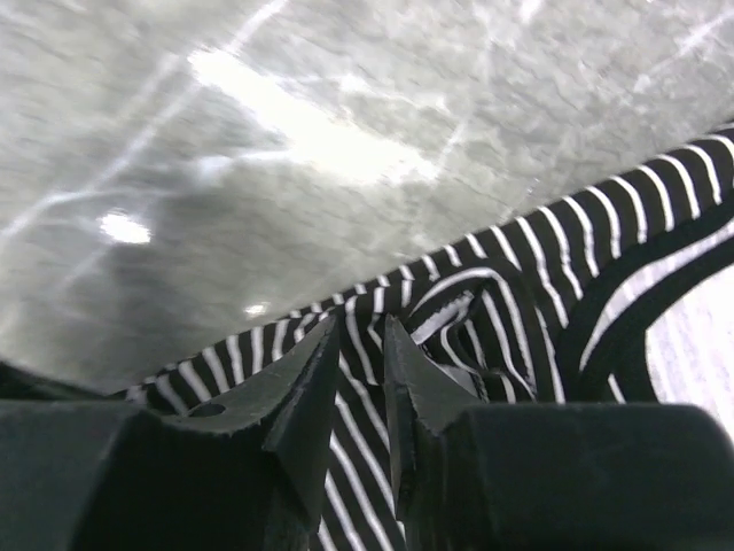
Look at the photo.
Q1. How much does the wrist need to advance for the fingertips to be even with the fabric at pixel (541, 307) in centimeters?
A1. Roughly 2.4cm.

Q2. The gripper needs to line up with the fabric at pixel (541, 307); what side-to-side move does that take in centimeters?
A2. Right: 7.1cm.

